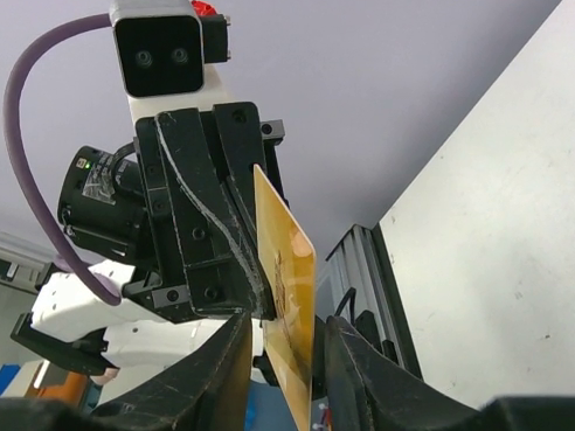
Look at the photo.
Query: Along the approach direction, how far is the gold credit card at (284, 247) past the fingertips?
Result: ~1.0 centimeters
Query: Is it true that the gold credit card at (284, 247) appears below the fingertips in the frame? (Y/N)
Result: N
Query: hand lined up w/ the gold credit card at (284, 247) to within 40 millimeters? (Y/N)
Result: Y
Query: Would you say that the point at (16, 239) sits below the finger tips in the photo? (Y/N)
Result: N
